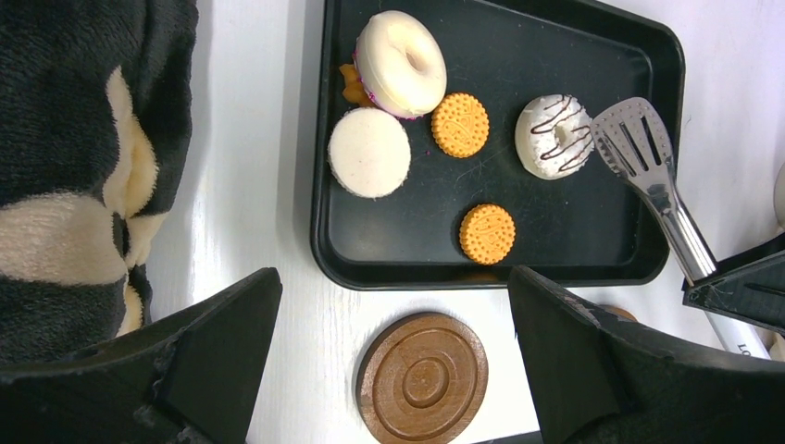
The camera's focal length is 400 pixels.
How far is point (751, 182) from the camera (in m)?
0.465
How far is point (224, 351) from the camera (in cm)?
9.9
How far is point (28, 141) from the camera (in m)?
0.112
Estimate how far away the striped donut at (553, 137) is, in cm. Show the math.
Physical size ≈ 6.6 cm
Opposite edges: (549, 95), (558, 178)
Size in pixels = √((558 - 549)² + (178 - 95)²) = 83 px
Depth = focal length × physical size / size in pixels = 400 × 6.6 / 83 = 31.8 cm
